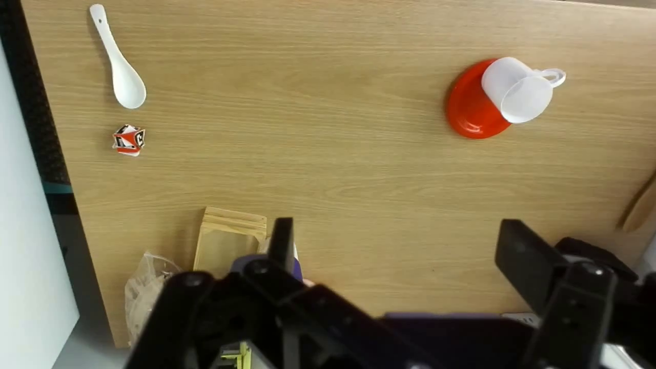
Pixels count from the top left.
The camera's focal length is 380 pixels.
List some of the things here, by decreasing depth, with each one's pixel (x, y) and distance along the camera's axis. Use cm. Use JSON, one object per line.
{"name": "clear plastic bag", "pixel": [142, 289], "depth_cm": 69.9}
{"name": "red saucer", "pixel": [470, 112], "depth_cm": 64.1}
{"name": "red and white wrapper", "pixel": [129, 140], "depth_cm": 57.7}
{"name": "white spoon", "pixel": [129, 89], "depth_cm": 56.1}
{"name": "white mug", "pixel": [520, 93], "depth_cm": 55.2}

